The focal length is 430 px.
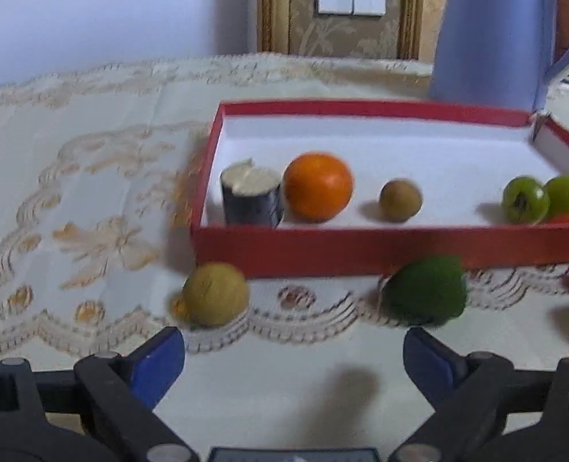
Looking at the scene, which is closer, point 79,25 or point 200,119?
point 200,119

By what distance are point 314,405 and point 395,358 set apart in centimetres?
4.4

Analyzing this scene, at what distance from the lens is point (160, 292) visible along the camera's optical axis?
20.7 cm

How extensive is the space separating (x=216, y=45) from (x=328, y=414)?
0.925 m

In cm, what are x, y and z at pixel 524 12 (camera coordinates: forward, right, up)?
(36.9, 26.3, 24.1)

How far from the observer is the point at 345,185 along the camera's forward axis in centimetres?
25.2

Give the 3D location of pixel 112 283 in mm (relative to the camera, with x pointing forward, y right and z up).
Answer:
(211, -91, -28)

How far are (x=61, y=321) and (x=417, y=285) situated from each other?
17.1cm

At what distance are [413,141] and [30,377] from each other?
13.67 inches

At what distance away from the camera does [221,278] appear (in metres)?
0.184

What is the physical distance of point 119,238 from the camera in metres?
0.244

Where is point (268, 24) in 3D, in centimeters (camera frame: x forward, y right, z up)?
(82.7, -3.5, 43.6)

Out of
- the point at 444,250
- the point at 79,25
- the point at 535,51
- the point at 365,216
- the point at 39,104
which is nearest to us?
the point at 444,250

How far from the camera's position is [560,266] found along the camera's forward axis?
0.227 meters

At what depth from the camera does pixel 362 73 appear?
1.891 feet

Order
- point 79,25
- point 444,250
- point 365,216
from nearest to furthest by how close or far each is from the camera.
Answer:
point 444,250, point 365,216, point 79,25

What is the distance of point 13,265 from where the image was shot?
22.0 centimetres

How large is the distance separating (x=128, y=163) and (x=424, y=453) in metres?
0.319

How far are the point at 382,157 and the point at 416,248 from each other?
0.143 metres

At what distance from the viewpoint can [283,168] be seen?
0.316 metres

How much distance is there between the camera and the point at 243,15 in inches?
34.95

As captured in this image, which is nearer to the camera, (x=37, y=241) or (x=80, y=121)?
(x=37, y=241)
